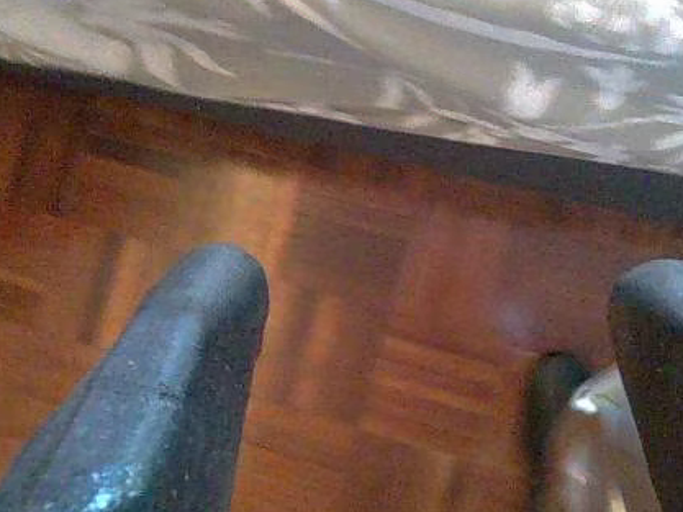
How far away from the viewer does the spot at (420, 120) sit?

Somewhere near 0.444 meters.

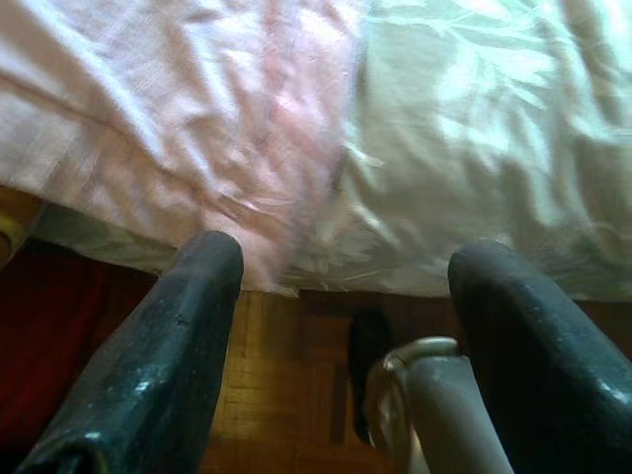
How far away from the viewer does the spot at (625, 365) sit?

Somewhere near 0.057 meters.

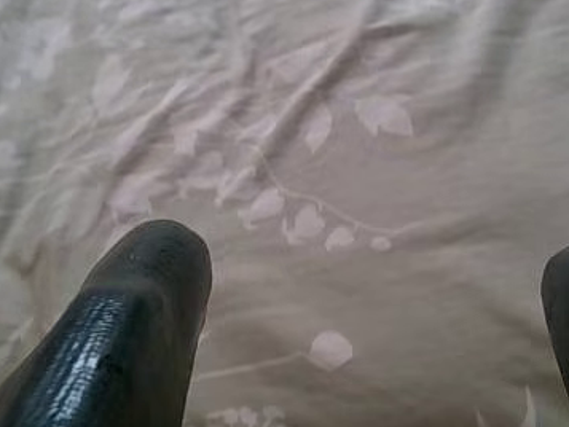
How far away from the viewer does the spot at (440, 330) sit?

Somewhere near 0.312 meters.

